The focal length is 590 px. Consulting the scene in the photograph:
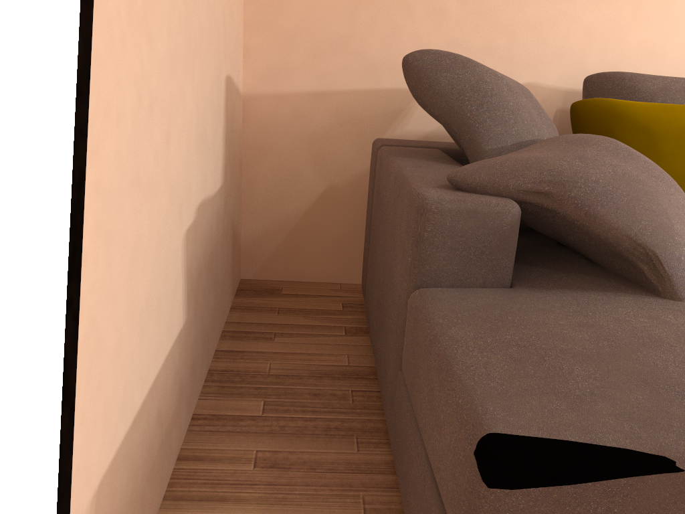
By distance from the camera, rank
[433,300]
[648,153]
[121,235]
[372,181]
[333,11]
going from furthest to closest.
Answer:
[333,11]
[372,181]
[648,153]
[433,300]
[121,235]

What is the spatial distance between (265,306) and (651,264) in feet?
5.50

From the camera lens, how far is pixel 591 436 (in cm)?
87

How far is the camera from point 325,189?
2842mm

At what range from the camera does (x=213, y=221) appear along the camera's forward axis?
6.71 feet

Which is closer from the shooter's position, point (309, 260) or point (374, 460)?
point (374, 460)

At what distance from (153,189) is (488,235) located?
0.77 meters

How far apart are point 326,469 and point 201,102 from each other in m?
1.10

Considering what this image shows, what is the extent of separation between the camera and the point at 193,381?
1.81m

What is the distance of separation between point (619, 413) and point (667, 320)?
397 mm

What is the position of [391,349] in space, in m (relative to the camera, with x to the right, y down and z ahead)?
(0.14, 0.26, 1.68)

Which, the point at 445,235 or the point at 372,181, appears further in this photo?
the point at 372,181

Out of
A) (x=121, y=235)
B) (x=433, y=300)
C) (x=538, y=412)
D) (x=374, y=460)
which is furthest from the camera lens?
(x=374, y=460)

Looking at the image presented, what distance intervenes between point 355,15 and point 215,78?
94 cm

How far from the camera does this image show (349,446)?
1.71m

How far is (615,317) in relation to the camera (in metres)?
1.23

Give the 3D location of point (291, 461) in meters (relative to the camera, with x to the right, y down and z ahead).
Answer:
(-0.14, 0.56, 1.63)

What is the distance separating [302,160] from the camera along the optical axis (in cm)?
279

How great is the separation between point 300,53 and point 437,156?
0.94 m

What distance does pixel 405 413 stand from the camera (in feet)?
4.65

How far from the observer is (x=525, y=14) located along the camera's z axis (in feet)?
8.65

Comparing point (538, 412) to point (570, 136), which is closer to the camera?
point (538, 412)

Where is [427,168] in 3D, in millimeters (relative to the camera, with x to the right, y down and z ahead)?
(262, -272, 1821)
